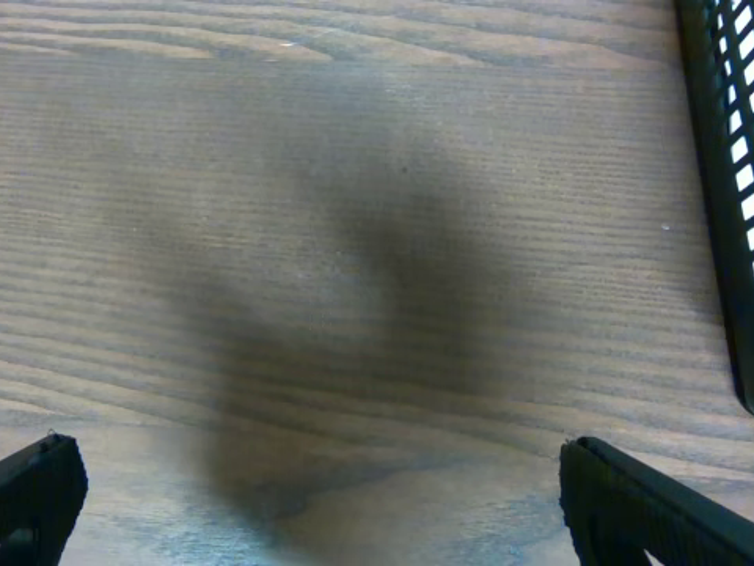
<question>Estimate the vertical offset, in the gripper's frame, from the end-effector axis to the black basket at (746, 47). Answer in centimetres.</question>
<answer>up 6.8 cm</answer>
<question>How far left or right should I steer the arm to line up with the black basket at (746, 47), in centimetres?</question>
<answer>right 16.5 cm</answer>
